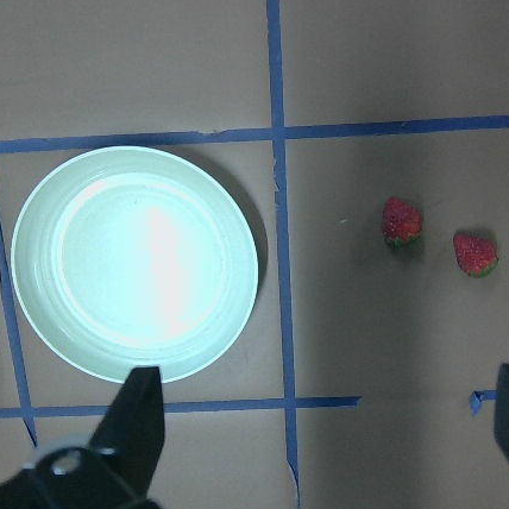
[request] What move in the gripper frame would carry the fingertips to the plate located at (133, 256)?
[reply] left 145 mm, down 31 mm, forward 297 mm
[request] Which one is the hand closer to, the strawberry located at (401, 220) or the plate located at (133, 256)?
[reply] the strawberry
